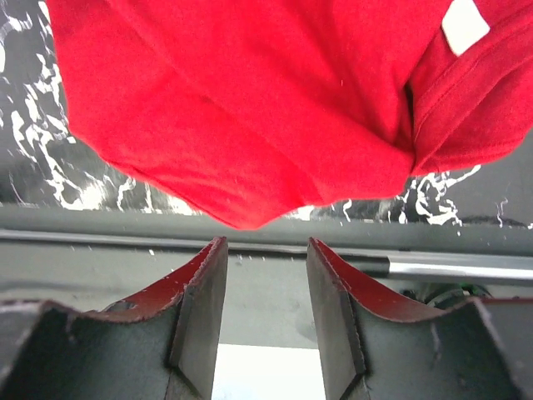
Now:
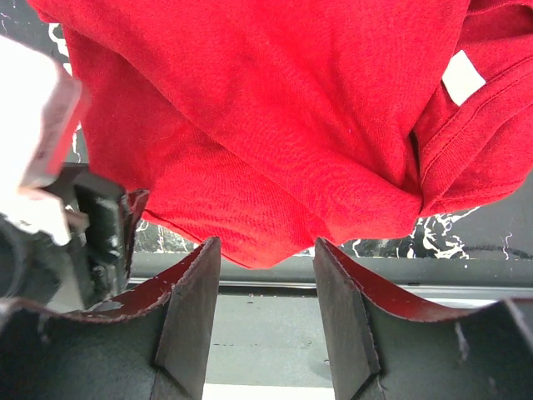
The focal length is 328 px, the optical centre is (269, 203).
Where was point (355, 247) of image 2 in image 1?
[345, 209]
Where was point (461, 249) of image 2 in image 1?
[455, 215]
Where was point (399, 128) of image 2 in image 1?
[393, 79]
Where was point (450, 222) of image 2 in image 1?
[444, 187]
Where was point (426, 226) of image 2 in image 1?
[420, 189]
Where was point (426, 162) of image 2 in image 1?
[420, 116]
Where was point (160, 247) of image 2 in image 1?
[147, 205]
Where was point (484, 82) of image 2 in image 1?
[488, 28]
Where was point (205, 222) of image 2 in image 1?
[192, 179]
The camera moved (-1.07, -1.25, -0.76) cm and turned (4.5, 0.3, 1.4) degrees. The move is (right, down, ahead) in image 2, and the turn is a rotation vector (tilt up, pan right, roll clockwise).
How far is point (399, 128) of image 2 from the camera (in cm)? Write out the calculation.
Match in image 1: (393, 79)
Lens distortion: small
Without the rotation = (393, 79) rotated by (-4.5, -0.3, -1.4) degrees = (385, 105)
Parallax in y = 105 − 128 = -23 px
Pixels from centre = 105 − 203 = -98 px
Depth = (focal length × move down − pixels from centre × move ahead) / parallax = (328 × (-1.25) − (-98) × (-0.76)) / (-23) = (-410 − 74.48) / (-23) = -484.48 / (-23) = 21.1 cm
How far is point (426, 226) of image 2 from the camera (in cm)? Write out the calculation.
Match in image 1: (420, 189)
Lens distortion: small
Without the rotation = (420, 189) rotated by (-4.5, -0.3, -1.4) degrees = (418, 211)
Parallax in y = 211 − 226 = -15 px
Pixels from centre = 211 − 203 = 8 px
Depth = (focal length × move down − pixels from centre × move ahead) / parallax = (328 × (-1.25) − 8 × (-0.76)) / (-15) = (-410 − (-6.08)) / (-15) = -403.92 / (-15) = 26.9 cm
